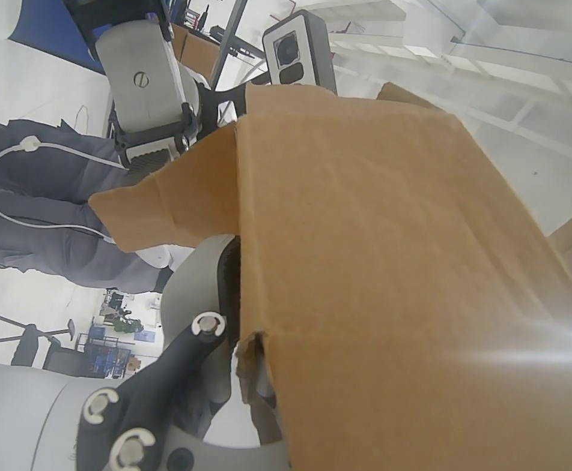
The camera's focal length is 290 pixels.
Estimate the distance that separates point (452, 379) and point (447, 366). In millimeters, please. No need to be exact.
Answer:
3
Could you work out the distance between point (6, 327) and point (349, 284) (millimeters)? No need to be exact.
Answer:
2974
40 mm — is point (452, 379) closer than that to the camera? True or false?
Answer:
False
